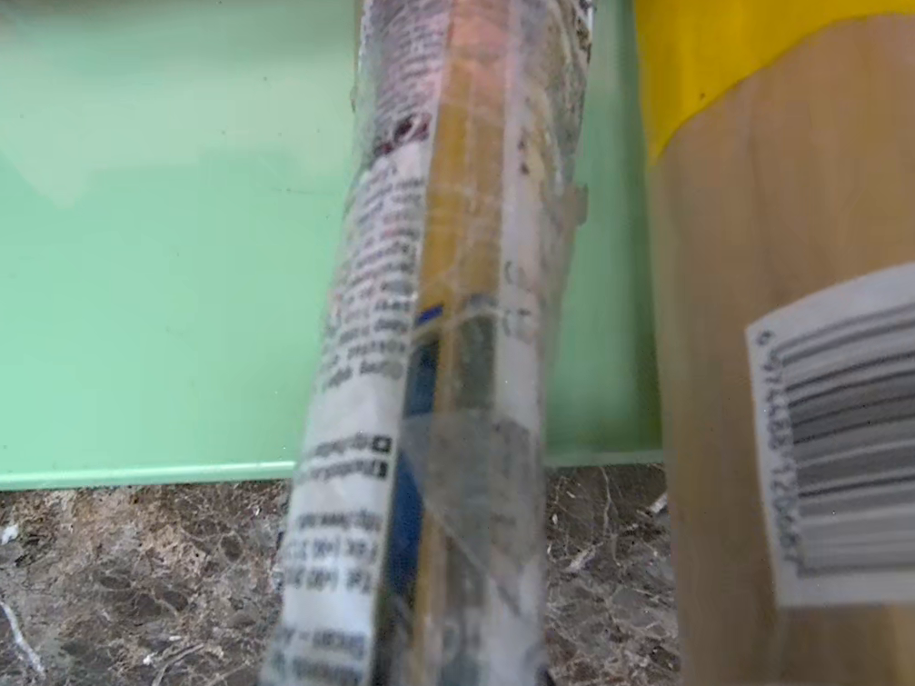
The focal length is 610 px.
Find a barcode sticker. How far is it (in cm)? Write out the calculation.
Pixel: (889, 523)
Edge pixels: (822, 291), (905, 602)
Apparent size = sqrt((905 - 822)^2 + (602 - 291)^2) = 322 px
Physical size: about 3.8 cm
Depth = focal length * physical size / apparent size = 610 * 3.8 / 322 = 7.2 cm
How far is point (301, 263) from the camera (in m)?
0.157
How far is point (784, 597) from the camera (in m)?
0.078
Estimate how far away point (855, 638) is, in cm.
7.1
